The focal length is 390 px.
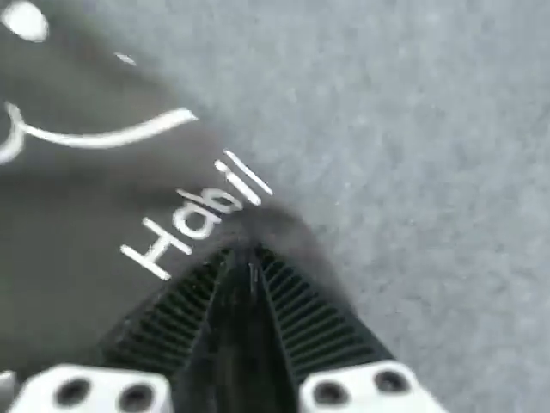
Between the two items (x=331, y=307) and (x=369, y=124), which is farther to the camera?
(x=369, y=124)

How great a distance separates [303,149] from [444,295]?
9.7 cm

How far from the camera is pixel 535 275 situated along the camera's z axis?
196 millimetres

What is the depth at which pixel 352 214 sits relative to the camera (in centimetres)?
16.8

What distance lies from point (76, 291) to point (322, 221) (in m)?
0.10

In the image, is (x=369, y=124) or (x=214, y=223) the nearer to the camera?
(x=214, y=223)

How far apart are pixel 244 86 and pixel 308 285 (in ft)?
0.27

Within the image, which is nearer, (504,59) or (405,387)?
(405,387)

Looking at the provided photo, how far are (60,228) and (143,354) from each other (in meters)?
0.07

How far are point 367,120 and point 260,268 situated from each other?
0.272ft

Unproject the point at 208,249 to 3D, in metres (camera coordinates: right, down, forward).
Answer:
(-0.023, 0.018, 0.145)

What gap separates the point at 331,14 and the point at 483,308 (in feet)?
0.50

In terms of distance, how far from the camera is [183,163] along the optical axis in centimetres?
14.1

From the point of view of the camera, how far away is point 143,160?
13.7 centimetres

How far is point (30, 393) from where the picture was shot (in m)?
0.07

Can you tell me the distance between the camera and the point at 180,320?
3.76 inches

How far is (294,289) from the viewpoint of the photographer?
108 mm

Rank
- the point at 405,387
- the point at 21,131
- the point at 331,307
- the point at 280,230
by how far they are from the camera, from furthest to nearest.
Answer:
the point at 280,230 > the point at 21,131 > the point at 331,307 > the point at 405,387

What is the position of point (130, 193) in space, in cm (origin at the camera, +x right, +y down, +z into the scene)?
(-4.9, -0.3, 13.7)

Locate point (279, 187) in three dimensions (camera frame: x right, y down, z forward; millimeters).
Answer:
(4, -6, 158)

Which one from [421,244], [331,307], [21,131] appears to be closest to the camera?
[331,307]

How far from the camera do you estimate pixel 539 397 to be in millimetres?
205

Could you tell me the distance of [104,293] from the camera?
0.14 metres
